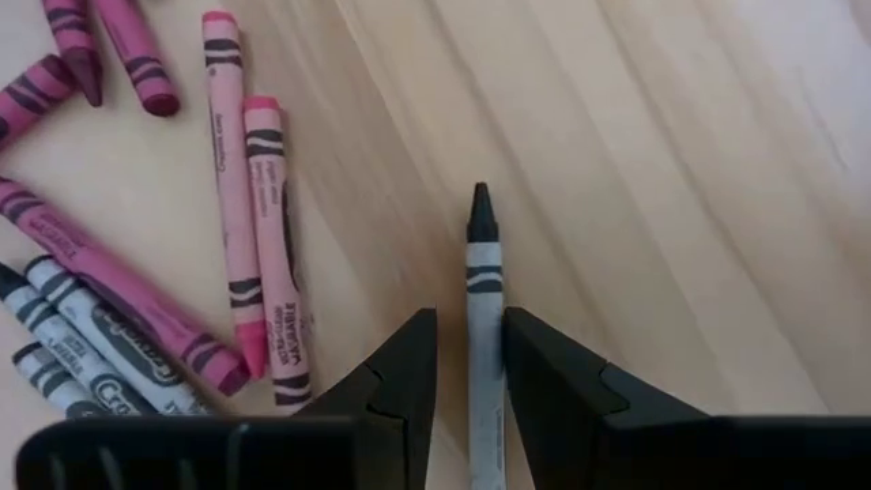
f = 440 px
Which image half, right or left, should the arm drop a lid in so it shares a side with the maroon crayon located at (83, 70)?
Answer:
Left.
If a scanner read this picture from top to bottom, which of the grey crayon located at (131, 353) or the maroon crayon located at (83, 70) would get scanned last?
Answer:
The grey crayon.
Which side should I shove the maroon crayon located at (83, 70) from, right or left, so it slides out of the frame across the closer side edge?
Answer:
Right.
